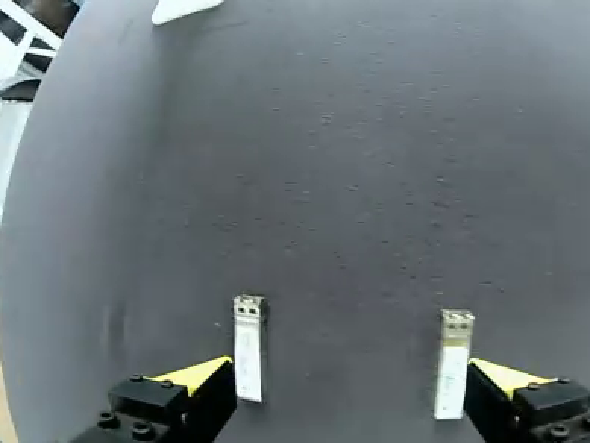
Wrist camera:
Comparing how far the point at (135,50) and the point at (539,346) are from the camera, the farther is the point at (135,50).
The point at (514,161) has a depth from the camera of 14.3 cm.
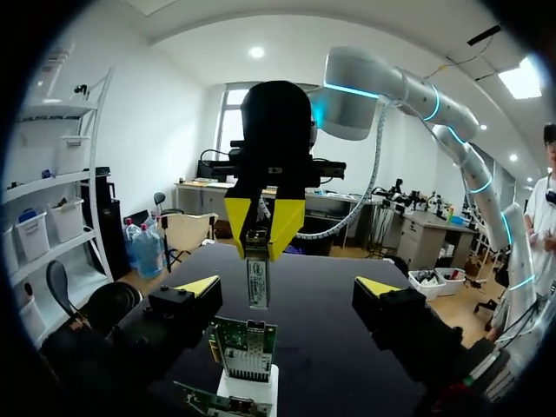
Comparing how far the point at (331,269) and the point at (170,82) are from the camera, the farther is the point at (170,82).
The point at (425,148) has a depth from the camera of 233.9 cm.
